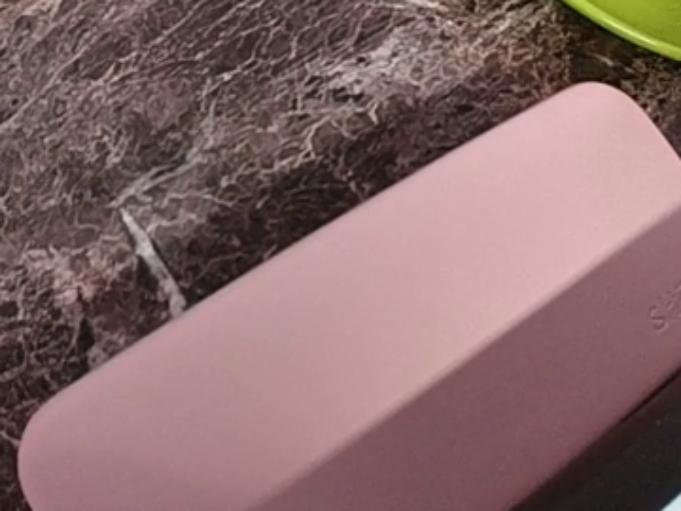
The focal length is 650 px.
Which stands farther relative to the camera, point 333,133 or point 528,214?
point 333,133

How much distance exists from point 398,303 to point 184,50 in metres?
0.095

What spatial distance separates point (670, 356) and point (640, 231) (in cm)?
2.9

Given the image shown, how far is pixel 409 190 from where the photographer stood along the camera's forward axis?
132 millimetres

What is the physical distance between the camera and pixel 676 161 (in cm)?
14.3

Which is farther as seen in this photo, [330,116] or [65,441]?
[330,116]

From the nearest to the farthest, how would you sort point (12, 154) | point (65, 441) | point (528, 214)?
point (65, 441) < point (528, 214) < point (12, 154)

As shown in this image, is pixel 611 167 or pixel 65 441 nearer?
pixel 65 441

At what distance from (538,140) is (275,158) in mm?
65

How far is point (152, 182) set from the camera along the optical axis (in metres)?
0.157

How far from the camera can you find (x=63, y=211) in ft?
0.500

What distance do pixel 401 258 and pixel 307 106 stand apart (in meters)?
0.060

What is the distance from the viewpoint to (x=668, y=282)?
0.133 metres

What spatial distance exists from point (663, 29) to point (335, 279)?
14.0 cm

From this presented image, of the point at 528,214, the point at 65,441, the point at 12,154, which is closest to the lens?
the point at 65,441

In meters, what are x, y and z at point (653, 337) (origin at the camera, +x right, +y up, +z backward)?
(0.068, -0.017, -0.129)

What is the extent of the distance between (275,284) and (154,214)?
0.160ft

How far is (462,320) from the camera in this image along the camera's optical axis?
4.89 inches

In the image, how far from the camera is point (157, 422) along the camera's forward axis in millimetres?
113

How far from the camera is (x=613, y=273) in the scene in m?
0.131

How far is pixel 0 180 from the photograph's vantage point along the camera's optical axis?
5.99 inches

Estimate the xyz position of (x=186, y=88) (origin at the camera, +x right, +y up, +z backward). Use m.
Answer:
(-0.041, 0.044, -0.165)

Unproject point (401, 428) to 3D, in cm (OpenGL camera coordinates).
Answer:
(1.1, -3.2, -11.7)
